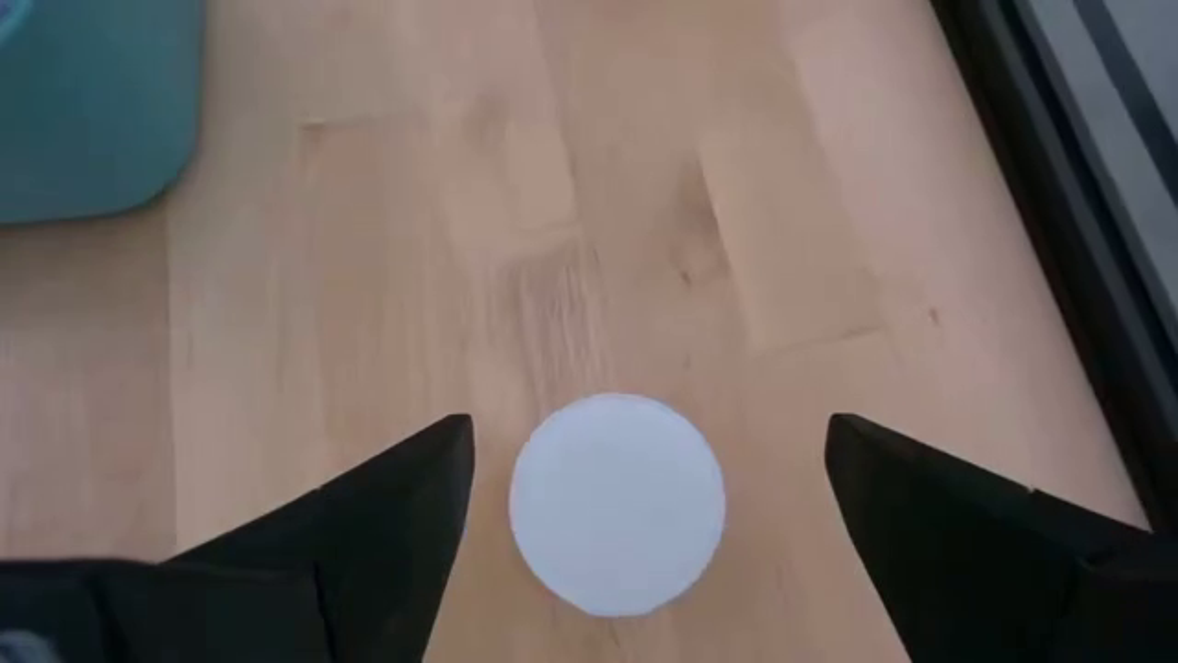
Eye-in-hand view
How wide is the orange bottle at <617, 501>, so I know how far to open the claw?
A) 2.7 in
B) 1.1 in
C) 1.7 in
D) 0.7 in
C
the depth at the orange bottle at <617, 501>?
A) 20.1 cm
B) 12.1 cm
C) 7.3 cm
B
